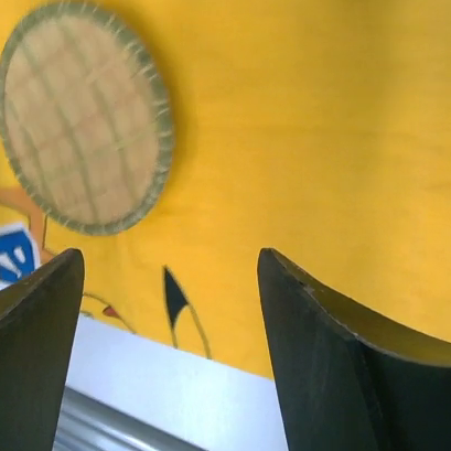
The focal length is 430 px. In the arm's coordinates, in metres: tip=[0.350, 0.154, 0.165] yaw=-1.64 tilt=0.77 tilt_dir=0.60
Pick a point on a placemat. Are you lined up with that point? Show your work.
Placemat: pixel (324, 148)
Spot straight below the gripper: (292, 171)
Error right in the picture ~ 0.018 m
Error up in the picture ~ 0.016 m
Picture right, in the arm's axes = (cos(yaw), sin(yaw)) = (cos(-1.64), sin(-1.64)) = (-0.069, -0.998)
Picture up, in the arm's axes = (-sin(yaw), cos(yaw)) = (0.998, -0.069)
Move = error right * picture right + error up * picture up = 0.018 * (-0.069, -0.998) + 0.016 * (0.998, -0.069) = (0.015, -0.019) m
Goal = tip + move = (0.350, 0.154) + (0.015, -0.019) = (0.365, 0.135) m
Length of the move = sqrt(0.015**2 + (-0.019)**2) = 0.024 m
Lined up (within 0.02 m)? 0.024 >= 0.02, so no
